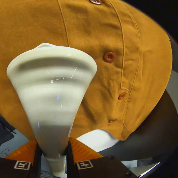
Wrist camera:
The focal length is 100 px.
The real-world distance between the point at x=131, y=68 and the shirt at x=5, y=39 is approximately 172 mm.
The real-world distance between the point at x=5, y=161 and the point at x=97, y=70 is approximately 153 mm.
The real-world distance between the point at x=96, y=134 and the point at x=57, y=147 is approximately 149 mm.
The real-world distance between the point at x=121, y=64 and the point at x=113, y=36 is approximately 45 mm.
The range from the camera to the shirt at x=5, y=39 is 64 mm.
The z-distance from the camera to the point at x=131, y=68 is 137 mm.
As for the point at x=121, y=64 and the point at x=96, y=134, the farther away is the point at x=96, y=134.
